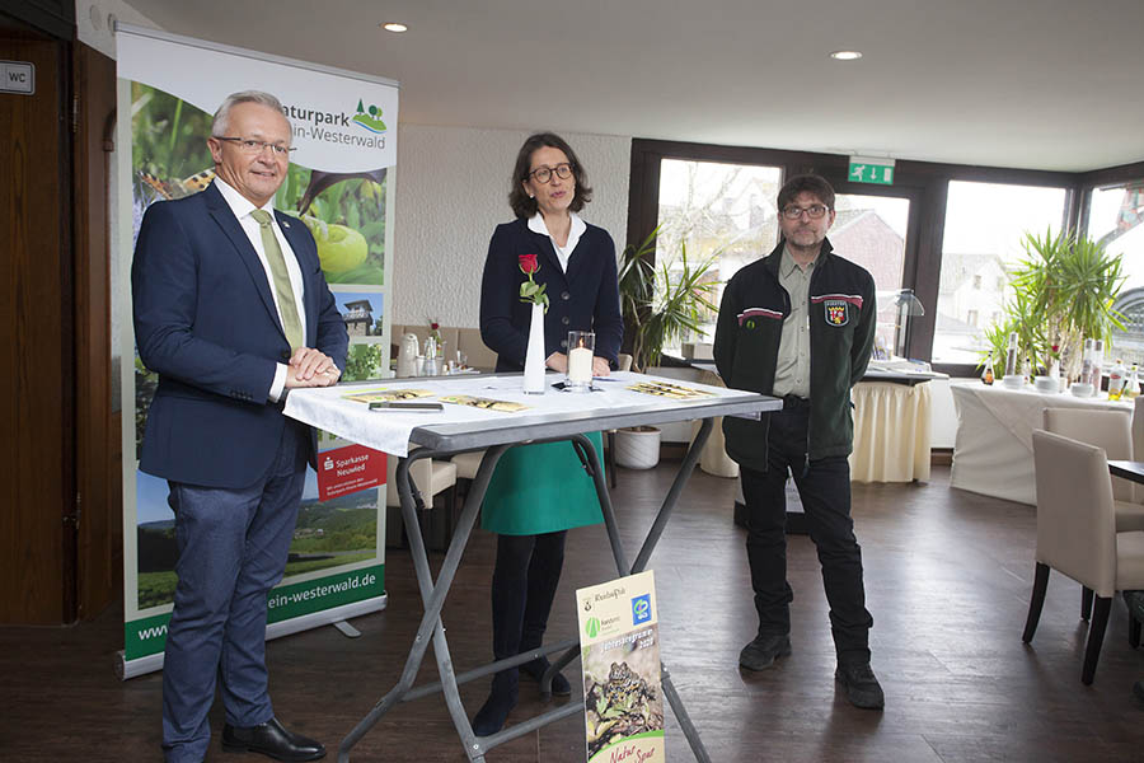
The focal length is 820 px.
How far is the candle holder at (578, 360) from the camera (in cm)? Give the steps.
Edges: (582, 331), (578, 390)
Real size ≈ 14.1 cm
Apparent size = sqrt((582 - 578)^2 + (390 - 331)^2) = 59 px
Depth = focal length * real size / apparent size = 820 * 14.1 / 59 = 196.0 cm
